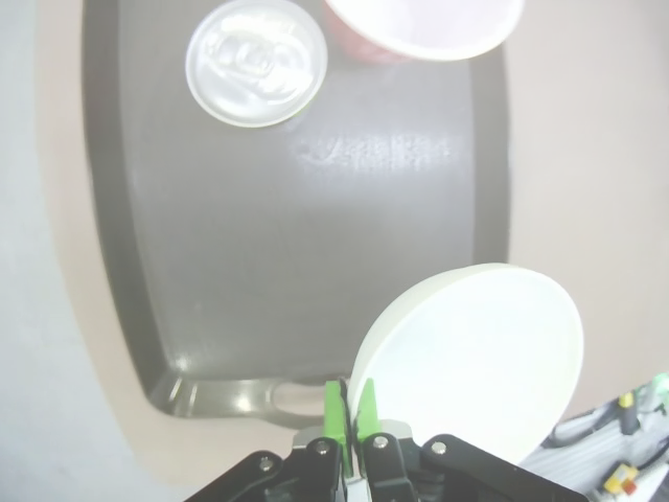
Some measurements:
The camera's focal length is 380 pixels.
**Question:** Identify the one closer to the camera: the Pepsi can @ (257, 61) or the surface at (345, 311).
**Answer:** the Pepsi can @ (257, 61)

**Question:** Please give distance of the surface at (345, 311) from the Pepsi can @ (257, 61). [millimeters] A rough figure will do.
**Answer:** roughly 191 millimeters

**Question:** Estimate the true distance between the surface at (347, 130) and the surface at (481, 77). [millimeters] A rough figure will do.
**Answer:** roughly 115 millimeters

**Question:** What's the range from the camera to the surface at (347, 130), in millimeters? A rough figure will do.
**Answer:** roughly 249 millimeters

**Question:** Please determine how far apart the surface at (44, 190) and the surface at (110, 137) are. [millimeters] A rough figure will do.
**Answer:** roughly 71 millimeters

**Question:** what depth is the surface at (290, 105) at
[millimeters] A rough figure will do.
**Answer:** roughly 234 millimeters

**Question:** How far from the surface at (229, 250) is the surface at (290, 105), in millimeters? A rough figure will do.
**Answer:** roughly 108 millimeters

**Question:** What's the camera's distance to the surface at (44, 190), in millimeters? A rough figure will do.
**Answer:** roughly 225 millimeters

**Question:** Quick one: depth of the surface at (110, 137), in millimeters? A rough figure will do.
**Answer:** roughly 220 millimeters

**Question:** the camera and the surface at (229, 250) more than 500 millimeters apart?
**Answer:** nope

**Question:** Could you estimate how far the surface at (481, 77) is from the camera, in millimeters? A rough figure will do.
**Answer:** roughly 250 millimeters

